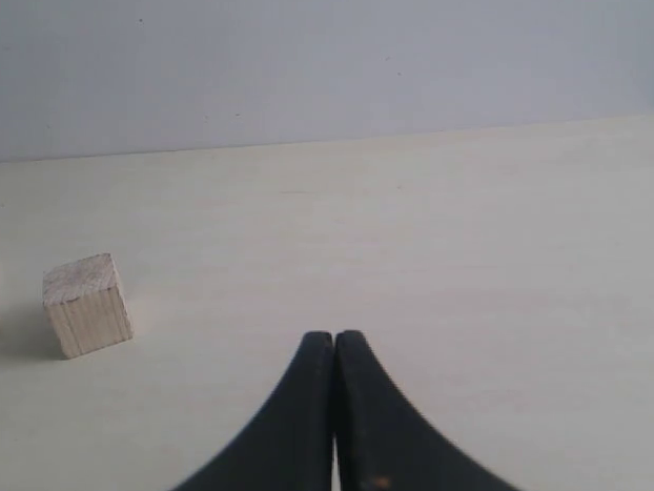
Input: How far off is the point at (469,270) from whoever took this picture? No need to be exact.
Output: 44 cm or so.
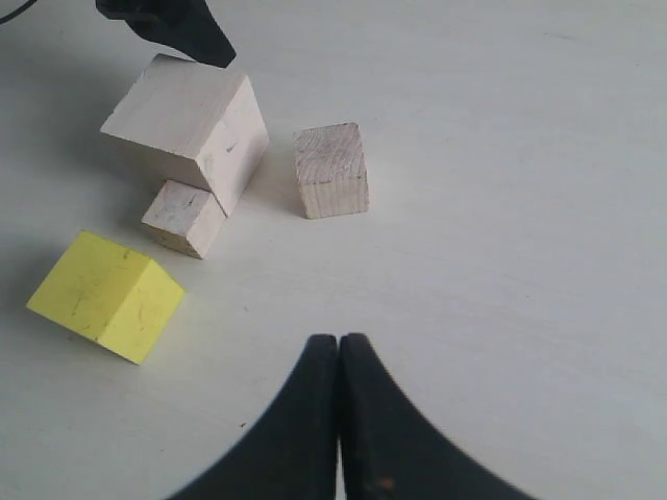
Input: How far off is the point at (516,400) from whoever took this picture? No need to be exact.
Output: 32 cm or so.
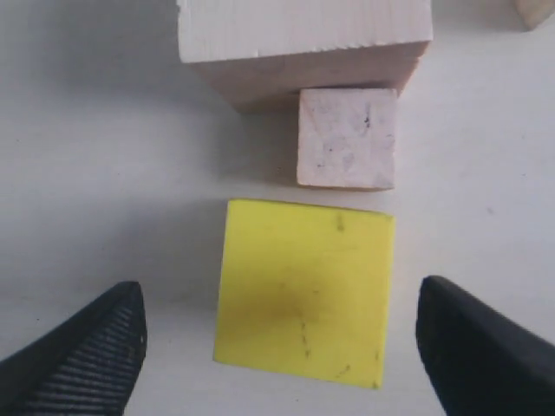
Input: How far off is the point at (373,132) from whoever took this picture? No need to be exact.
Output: 17 cm or so.
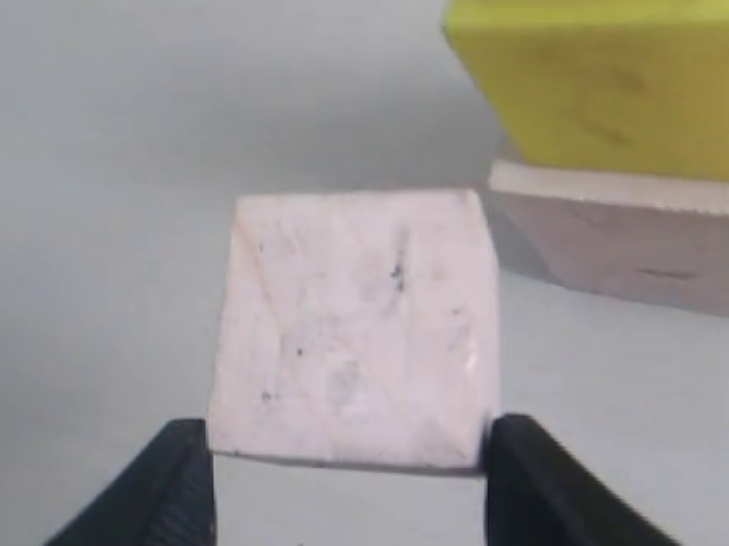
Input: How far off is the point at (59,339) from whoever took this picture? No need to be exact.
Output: 39 cm or so.
